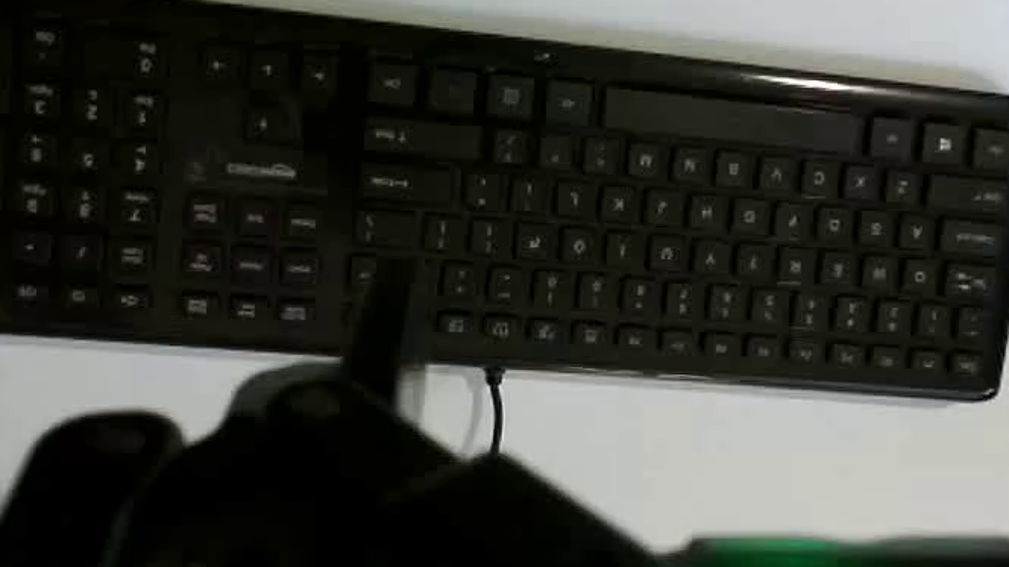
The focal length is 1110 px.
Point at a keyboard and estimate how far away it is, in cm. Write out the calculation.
Position in the image: (689, 217)
Opposite edges: (456, 363), (492, 35)
Apparent span = √((492 − 456)² + (363 − 35)²) = 330 px
Real span ≈ 13.7 cm
Distance = focal length × real span / apparent span = 1110 × 13.7 / 330 = 46.1 cm
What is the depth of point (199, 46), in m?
0.43
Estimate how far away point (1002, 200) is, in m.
0.49
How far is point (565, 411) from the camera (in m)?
0.50
